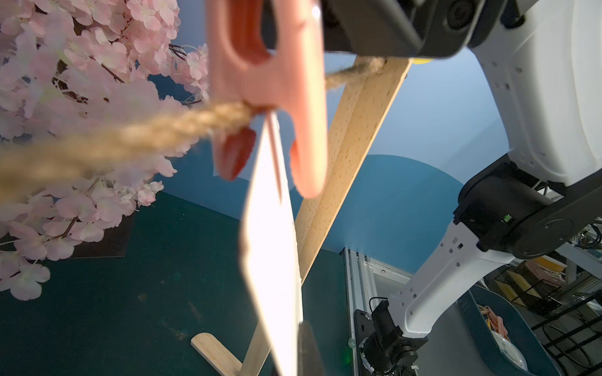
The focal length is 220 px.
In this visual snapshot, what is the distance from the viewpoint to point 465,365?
21.37 inches

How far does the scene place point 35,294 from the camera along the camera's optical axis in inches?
8.33

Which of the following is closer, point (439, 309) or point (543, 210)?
point (543, 210)

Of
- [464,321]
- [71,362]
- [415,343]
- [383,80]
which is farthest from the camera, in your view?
[464,321]

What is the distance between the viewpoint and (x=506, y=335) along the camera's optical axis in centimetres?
65.3

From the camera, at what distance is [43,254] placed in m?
0.22

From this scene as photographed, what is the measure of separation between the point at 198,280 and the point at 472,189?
50.2 centimetres

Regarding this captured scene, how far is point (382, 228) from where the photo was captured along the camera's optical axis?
0.67m

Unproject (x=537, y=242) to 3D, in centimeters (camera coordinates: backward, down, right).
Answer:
(-25.3, 5.8, 26.7)

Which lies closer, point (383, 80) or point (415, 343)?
point (383, 80)

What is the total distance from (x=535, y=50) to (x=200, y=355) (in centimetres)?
52.1

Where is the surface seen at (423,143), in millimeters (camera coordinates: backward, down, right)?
(-551, -101, 297)

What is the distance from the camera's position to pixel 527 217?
0.815 ft

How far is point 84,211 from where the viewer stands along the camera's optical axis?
0.789 ft

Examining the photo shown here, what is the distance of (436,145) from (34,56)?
2.117ft

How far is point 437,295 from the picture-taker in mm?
333

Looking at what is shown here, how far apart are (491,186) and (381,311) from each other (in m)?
0.27

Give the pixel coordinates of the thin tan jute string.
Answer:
(154, 133)
